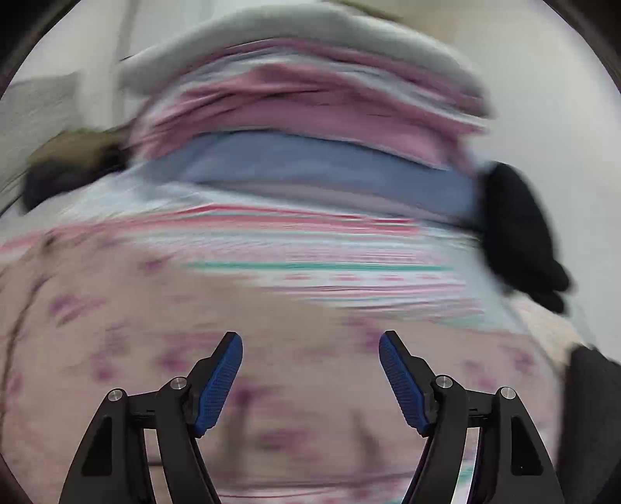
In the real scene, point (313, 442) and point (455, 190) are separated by 57.8 centimetres, point to point.
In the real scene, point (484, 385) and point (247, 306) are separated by 26.2 centimetres, point to point.
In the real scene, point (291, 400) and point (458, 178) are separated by 57.4 centimetres, point to point.
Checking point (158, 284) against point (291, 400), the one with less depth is point (291, 400).
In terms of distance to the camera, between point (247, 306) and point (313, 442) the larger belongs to point (247, 306).
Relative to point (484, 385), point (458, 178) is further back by 28.3 centimetres.
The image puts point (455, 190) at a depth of 47.8 centimetres.
